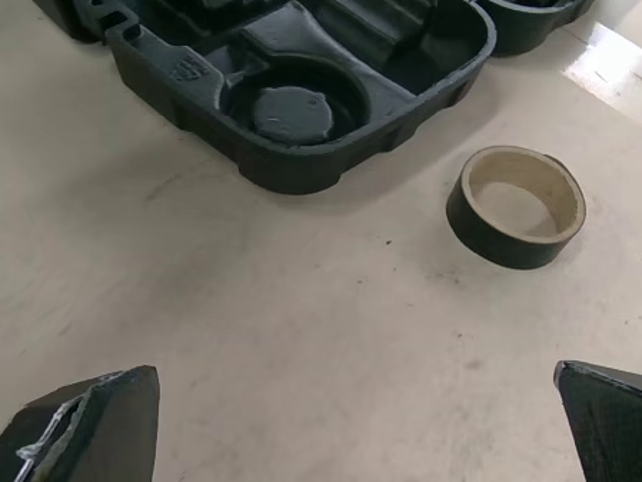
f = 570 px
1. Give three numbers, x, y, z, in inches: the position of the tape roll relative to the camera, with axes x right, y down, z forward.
(3.4, -1.2, 8.7)
